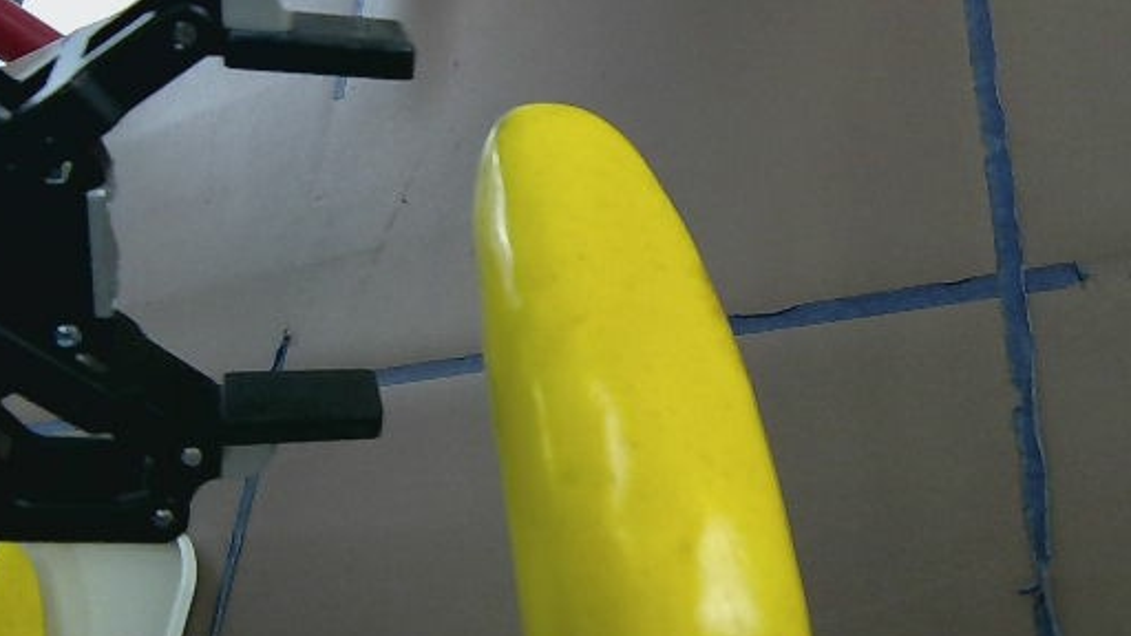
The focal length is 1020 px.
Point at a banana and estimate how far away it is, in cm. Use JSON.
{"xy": [666, 621], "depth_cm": 10.9}
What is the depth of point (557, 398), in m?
0.123
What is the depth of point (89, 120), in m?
0.202
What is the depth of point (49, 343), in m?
0.216
